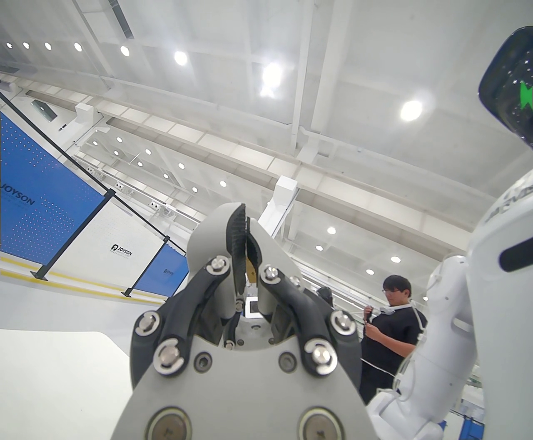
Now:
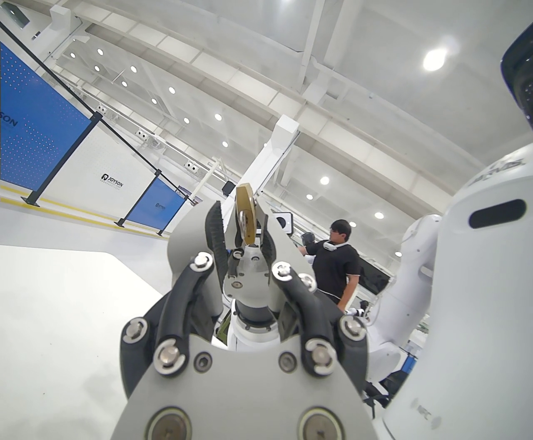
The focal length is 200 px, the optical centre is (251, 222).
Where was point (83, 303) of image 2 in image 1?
[59, 397]
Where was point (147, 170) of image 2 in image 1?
[156, 237]
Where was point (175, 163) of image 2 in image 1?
[185, 228]
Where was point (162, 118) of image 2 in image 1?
[173, 189]
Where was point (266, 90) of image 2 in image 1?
[263, 157]
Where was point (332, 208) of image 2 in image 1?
[345, 257]
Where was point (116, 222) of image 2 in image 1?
[123, 292]
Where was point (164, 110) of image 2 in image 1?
[175, 183]
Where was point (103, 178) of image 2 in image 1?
[113, 249]
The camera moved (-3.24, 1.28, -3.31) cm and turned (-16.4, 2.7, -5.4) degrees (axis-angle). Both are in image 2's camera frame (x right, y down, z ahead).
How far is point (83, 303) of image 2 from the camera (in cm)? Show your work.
In image 1: (59, 397)
Lens distortion: too large to triangulate
Estimated depth: about 39.3 cm
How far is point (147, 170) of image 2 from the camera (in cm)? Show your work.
In image 1: (156, 237)
Lens distortion: small
Without the rotation = (156, 237) rotated by (16.4, -2.7, 5.4) degrees = (143, 169)
Parallax in x = 143 - 147 = -4 px, too small to triangulate
Estimated depth: about 327.6 cm
